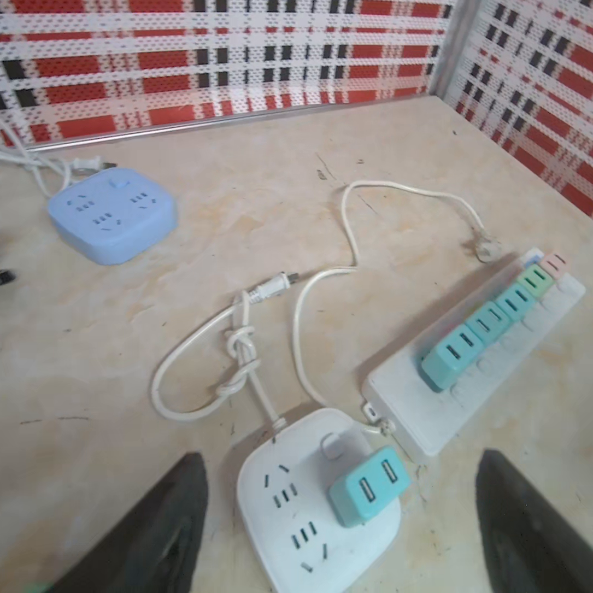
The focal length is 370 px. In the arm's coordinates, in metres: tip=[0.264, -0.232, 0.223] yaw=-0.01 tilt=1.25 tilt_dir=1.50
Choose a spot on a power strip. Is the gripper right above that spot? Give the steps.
Power strip: pixel (430, 416)
Spot straight below the gripper: (284, 578)
Offset right in the picture ≈ 0.111 m
Offset up in the picture ≈ 0.099 m
Picture right, in the arm's axes = (cos(yaw), sin(yaw)) = (cos(-0.01), sin(-0.01)) = (1.000, -0.010)
Picture up, in the arm's axes = (-sin(yaw), cos(yaw)) = (0.010, 1.000)
Move = offset right × picture right + offset up × picture up = 0.111 × (1.000, -0.010) + 0.099 × (0.010, 1.000) = (0.112, 0.098) m
Target = tip + move = (0.264, -0.232) + (0.112, 0.098) = (0.376, -0.134) m
Distance to move = √(0.112² + 0.098²) = 0.149 m
Lined up (within 0.02 m)? 0.149 ≥ 0.02, so no
